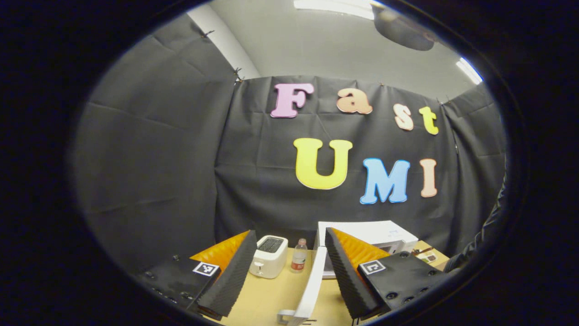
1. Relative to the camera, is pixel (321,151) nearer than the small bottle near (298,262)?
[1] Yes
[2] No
[2] No
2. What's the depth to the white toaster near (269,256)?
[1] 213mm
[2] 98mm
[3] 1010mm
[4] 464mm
[4] 464mm
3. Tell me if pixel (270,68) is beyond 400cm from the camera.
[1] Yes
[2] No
[2] No
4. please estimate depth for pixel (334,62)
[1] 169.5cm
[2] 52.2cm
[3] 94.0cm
[1] 169.5cm
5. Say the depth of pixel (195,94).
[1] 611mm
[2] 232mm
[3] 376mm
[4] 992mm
[1] 611mm
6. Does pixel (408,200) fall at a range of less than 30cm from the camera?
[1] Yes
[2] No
[2] No
